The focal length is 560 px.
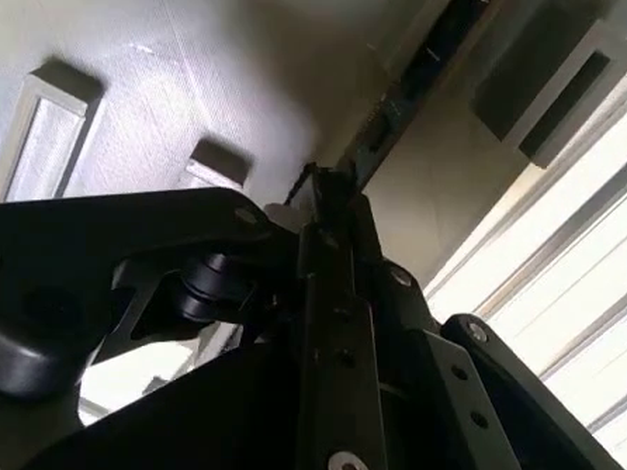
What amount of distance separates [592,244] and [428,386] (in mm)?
130

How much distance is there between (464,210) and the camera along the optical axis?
17.3cm

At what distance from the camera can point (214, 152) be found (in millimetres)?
165

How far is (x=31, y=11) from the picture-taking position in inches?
5.72

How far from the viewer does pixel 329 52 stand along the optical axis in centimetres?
15.1

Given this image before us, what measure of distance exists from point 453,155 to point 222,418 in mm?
116

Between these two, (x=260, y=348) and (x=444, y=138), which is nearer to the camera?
(x=260, y=348)

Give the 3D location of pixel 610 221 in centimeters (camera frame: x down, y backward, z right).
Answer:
(-0.4, -18.5, 9.9)

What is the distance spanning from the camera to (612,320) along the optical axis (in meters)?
0.205

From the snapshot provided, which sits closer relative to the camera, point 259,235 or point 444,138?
point 259,235

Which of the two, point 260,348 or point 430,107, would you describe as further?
point 430,107

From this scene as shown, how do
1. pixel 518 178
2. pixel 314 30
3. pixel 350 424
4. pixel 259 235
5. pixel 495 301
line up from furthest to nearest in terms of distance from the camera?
pixel 495 301, pixel 518 178, pixel 314 30, pixel 259 235, pixel 350 424

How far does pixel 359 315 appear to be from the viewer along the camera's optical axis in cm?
9.6

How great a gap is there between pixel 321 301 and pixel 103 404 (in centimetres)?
16.5

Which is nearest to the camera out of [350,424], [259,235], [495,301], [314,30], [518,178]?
[350,424]

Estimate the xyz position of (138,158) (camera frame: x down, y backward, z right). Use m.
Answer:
(-0.023, -0.165, -0.052)

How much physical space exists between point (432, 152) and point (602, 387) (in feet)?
0.428

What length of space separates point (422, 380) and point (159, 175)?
10.9cm

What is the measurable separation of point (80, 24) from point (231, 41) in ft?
0.132

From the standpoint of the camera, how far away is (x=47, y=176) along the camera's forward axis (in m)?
0.163

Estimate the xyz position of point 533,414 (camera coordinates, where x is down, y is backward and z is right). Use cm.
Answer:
(3.1, -9.7, 3.8)

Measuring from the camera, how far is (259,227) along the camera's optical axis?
116mm

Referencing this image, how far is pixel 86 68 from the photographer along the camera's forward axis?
0.152 metres
